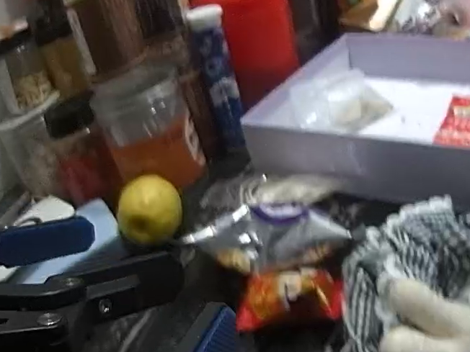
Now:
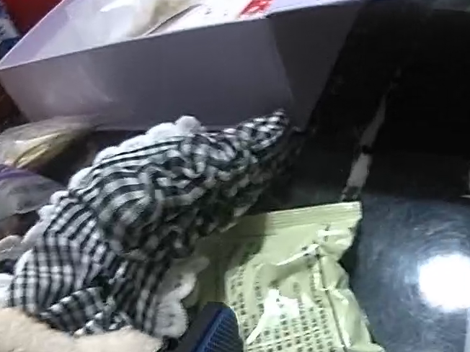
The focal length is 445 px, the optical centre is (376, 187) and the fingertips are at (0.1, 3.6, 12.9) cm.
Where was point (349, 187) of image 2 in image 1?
out of view
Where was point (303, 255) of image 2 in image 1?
out of view
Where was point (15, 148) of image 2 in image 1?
[293, 190]
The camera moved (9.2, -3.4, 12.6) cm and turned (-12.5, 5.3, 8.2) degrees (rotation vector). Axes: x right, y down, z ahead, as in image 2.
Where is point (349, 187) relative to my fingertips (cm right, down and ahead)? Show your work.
In image 1: out of view, so can't triangulate
Estimated depth ≈ 17.0 cm
Right of the camera = (x − centre x) × depth / focal length = (349 − 376) × 17.0 / 445 = -1.0 cm
Down from the camera = (y − centre y) × depth / focal length = (187 − 187) × 17.0 / 445 = 0.0 cm
Offset = (right, down, depth) − fingertips = (-1.0, 0.0, 17.0) − (0.1, 3.6, 12.9) = (-1.1, -3.6, 4.1) cm
Between the fingers? no
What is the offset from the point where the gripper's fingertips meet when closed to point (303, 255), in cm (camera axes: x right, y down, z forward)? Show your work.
In image 1: out of view, so can't triangulate
Estimated depth ≈ 13.4 cm
Right of the camera = (x − centre x) × depth / focal length = (303 − 376) × 13.4 / 445 = -2.2 cm
Down from the camera = (y − centre y) × depth / focal length = (255 − 187) × 13.4 / 445 = 2.0 cm
Offset = (right, down, depth) − fingertips = (-2.2, 2.0, 13.4) − (0.1, 3.6, 12.9) = (-2.3, -1.6, 0.5) cm
Between the fingers? maybe
